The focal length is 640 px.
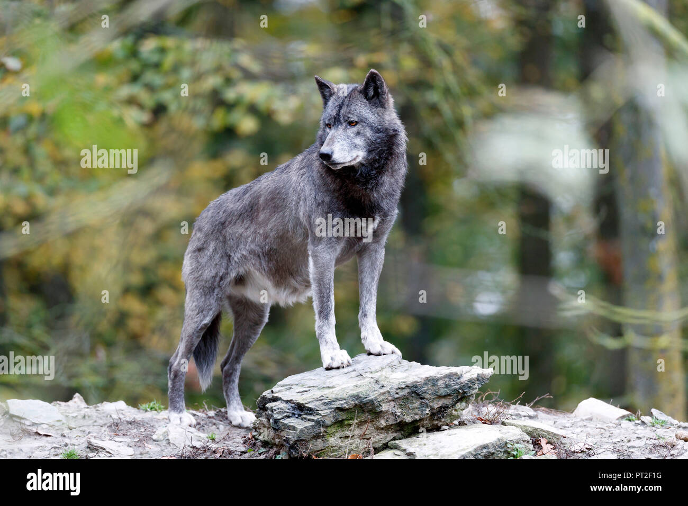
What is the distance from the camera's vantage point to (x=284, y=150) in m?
12.3

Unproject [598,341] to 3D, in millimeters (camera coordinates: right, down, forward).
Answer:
(3804, 1323, 9484)

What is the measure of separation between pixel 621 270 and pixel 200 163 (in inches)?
329

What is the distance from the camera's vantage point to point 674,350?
931 cm

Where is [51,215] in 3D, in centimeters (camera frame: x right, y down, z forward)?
(-458, -58, 993)

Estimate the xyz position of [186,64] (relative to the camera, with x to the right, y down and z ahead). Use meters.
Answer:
(-2.68, -3.20, 10.79)

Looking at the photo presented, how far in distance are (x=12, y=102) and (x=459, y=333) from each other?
35.7ft

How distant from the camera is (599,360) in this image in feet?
44.3

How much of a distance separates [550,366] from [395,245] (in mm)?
4100

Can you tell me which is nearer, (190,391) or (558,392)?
(190,391)

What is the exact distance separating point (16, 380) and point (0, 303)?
2.64m

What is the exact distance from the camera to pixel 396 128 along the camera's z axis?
18.8ft

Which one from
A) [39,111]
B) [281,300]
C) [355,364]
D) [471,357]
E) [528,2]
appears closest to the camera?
[355,364]

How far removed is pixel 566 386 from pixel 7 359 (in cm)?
1106

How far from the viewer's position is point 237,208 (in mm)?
6422

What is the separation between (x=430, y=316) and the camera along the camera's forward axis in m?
13.1

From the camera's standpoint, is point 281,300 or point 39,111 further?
point 39,111

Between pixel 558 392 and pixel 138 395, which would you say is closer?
pixel 138 395

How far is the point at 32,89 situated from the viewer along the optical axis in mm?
6594

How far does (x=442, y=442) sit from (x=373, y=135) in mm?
2616

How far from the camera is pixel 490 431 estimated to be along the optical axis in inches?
195

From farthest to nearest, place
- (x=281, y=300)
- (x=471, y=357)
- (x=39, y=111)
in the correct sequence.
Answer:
(x=471, y=357) → (x=39, y=111) → (x=281, y=300)

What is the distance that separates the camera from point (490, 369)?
5.39 meters
